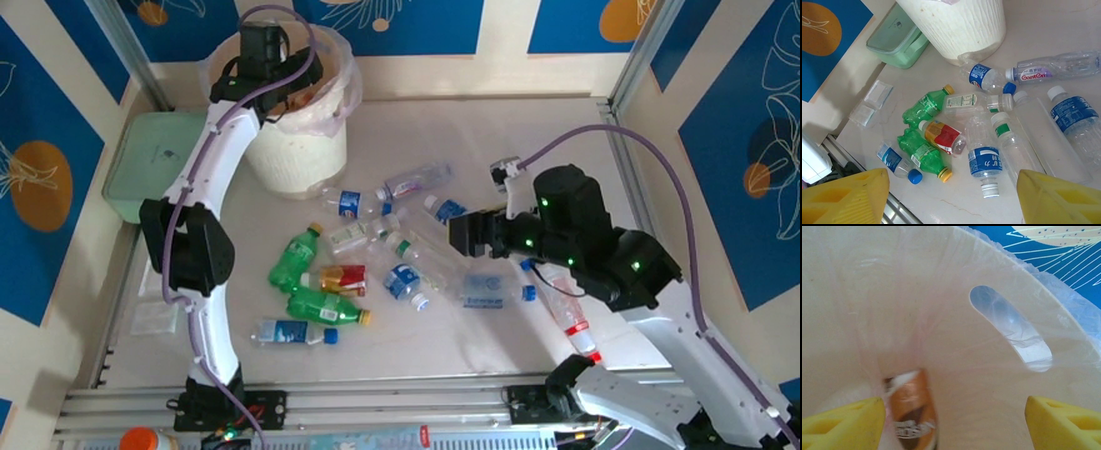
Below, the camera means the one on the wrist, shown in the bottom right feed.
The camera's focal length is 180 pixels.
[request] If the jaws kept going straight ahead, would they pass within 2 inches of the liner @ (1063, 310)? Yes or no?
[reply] no
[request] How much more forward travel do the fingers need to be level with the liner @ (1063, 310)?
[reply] Approx. 0.045 metres.
